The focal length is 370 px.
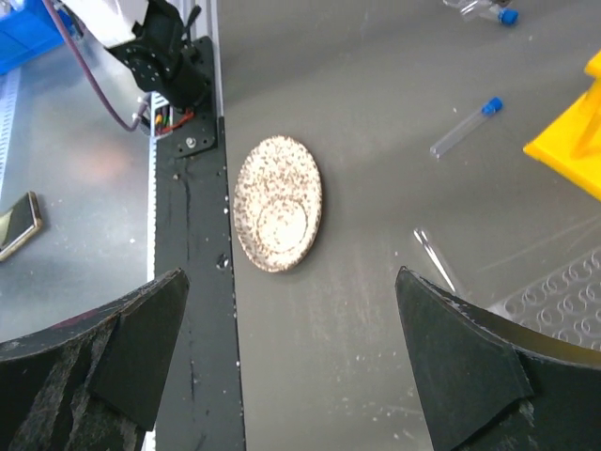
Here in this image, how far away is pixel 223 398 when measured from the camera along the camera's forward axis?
40.5cm

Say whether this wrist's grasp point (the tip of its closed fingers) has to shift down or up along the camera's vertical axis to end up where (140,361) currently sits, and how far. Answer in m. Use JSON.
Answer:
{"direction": "down", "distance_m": 0.018}

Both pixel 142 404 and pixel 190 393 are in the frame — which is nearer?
pixel 142 404

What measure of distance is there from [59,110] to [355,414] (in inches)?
27.92

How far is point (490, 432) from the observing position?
0.078m

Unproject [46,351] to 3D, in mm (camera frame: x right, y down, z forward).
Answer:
(-49, 24, 71)

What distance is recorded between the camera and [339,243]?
406 millimetres

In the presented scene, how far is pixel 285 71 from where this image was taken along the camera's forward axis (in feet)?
1.632

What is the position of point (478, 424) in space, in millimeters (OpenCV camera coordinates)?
(41, 44, 83)

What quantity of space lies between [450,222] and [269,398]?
0.263 meters

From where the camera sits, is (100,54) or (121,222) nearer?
(121,222)

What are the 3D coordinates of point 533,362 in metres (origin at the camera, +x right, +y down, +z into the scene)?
(0.041, 0.023, 0.064)

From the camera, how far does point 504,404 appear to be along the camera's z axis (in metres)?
0.072

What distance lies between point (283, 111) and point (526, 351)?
0.452 metres

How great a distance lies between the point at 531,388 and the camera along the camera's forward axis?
0.210ft

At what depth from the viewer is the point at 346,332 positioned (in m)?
0.378

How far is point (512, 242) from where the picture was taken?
1.122 ft

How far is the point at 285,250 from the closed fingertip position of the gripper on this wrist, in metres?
0.272

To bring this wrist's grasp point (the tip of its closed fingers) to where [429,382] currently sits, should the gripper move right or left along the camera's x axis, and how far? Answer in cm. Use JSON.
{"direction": "right", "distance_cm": 4.4}

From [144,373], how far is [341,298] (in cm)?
29.7

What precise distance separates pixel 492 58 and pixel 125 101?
0.544 meters

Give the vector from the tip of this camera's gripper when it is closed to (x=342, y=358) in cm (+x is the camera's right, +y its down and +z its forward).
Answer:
(4.6, 11.1, 22.4)

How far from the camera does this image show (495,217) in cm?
35.3

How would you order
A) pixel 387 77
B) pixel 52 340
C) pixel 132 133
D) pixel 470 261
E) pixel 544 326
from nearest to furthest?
1. pixel 52 340
2. pixel 544 326
3. pixel 470 261
4. pixel 387 77
5. pixel 132 133

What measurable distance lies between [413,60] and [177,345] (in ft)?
1.443

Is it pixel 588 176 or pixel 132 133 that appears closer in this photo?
pixel 588 176

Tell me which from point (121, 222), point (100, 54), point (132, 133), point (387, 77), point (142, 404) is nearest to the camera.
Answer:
point (142, 404)
